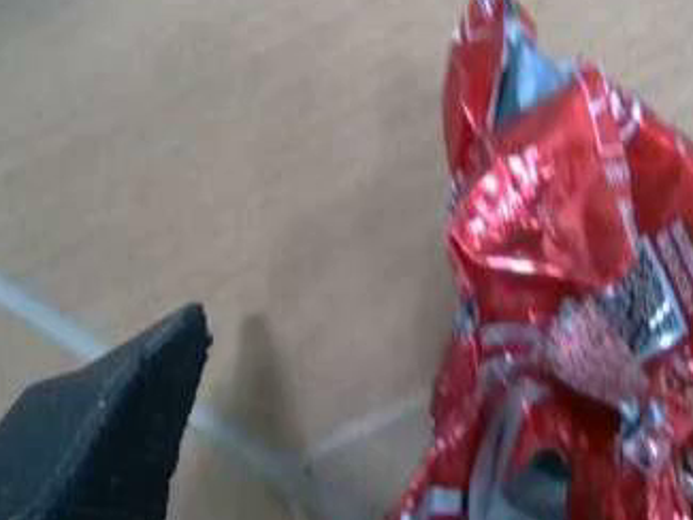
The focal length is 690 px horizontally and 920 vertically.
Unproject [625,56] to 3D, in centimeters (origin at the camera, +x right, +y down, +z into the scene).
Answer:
(6.3, -3.4, 15.1)

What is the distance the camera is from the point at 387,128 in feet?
0.53

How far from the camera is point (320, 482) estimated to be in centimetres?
13.9

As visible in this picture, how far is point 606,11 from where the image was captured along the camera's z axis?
6.15 inches

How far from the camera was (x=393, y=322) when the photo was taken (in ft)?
0.47

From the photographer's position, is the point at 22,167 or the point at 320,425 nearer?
the point at 320,425

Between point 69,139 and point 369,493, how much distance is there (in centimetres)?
10.5

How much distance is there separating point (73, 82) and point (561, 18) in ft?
0.41

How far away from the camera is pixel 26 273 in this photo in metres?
0.17

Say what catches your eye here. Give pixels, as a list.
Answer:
- crumpled red wrapper (595, 437)

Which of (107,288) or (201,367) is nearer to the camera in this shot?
(201,367)

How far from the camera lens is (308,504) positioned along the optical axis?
13.8 centimetres

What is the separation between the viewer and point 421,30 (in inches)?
6.56

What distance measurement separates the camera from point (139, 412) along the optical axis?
9.8 cm

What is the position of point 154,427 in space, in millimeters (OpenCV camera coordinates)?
(-27, 18, 102)

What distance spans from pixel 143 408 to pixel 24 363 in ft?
0.26

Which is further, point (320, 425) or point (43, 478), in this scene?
point (320, 425)

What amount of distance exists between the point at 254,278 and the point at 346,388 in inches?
1.16
